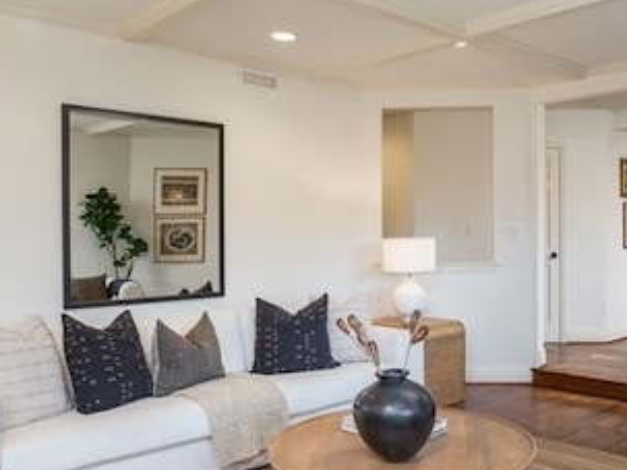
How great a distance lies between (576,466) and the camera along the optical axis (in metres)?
3.23

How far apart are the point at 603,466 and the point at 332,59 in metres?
3.14

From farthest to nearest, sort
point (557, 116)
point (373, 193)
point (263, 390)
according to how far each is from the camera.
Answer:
point (557, 116), point (373, 193), point (263, 390)

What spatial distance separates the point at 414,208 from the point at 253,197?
208 cm

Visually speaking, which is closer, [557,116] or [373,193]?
[373,193]

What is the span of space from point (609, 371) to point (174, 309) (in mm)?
3394

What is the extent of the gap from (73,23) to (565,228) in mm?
4785

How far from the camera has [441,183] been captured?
608 cm

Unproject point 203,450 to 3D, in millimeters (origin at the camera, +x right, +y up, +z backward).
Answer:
(-524, -1073, -3265)

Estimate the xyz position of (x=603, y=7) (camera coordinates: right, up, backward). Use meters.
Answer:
(1.56, 1.23, -3.24)

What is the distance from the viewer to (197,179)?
14.3ft

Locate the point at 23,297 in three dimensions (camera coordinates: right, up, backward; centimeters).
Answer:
(-156, -34, -378)

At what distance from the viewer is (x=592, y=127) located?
246 inches

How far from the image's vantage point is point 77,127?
12.9 feet

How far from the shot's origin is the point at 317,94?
16.5 feet

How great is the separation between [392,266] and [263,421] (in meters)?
1.72

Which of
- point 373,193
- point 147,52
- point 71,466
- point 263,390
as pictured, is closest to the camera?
point 71,466

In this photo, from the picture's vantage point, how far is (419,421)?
2286 millimetres

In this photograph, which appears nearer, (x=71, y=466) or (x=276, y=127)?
(x=71, y=466)

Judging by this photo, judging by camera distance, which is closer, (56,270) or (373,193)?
(56,270)

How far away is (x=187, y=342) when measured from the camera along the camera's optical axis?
11.8 feet

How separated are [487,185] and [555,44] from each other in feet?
6.73

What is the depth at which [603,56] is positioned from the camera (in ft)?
13.8
